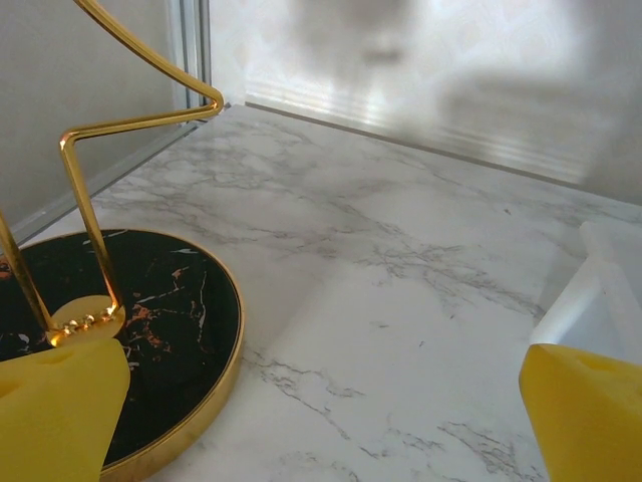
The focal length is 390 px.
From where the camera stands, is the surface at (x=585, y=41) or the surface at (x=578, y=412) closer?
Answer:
surface at (x=578, y=412)
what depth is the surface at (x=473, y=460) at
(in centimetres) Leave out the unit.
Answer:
19
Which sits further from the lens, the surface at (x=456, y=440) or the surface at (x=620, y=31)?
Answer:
surface at (x=620, y=31)
